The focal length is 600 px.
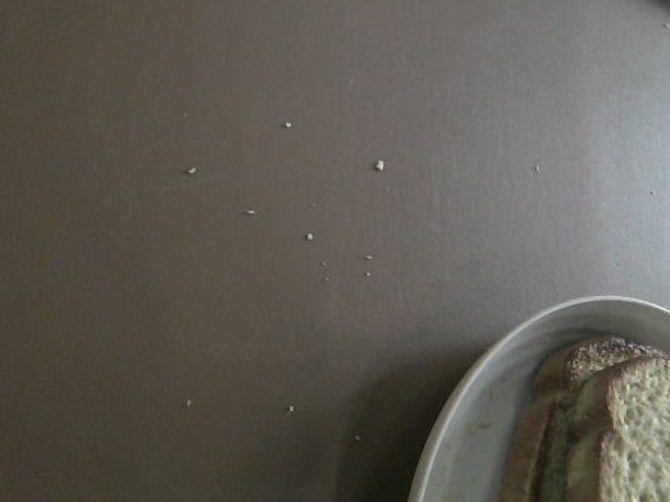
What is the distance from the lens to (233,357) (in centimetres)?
20.2

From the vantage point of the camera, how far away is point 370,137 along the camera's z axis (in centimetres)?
24.0

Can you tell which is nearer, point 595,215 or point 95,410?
point 95,410

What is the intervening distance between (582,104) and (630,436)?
16.5 centimetres

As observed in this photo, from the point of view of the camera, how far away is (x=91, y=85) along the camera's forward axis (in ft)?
0.661

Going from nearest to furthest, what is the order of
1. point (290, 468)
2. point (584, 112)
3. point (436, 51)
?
point (290, 468)
point (436, 51)
point (584, 112)

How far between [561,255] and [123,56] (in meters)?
0.199

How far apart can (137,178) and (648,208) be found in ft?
0.804

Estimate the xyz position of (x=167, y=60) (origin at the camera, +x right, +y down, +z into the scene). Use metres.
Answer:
(-0.060, -0.068, 0.213)

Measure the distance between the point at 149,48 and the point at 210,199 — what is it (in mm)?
58

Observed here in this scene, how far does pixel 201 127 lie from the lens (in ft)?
0.700

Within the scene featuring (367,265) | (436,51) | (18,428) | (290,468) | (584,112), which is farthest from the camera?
(584,112)

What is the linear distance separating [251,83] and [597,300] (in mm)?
158

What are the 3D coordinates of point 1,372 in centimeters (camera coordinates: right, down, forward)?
(-9.6, 3.5, 17.5)

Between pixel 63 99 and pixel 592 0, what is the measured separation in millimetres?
268

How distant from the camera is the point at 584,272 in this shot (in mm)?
272

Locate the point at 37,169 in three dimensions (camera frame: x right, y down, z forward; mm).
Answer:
(-93, -26, 190)

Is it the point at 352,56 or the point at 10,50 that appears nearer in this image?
the point at 10,50

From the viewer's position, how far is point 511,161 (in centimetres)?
26.8

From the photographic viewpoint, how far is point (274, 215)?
21.8 cm

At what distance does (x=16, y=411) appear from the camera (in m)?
0.175

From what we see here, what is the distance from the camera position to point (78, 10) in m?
0.205

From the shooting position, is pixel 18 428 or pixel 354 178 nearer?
pixel 18 428
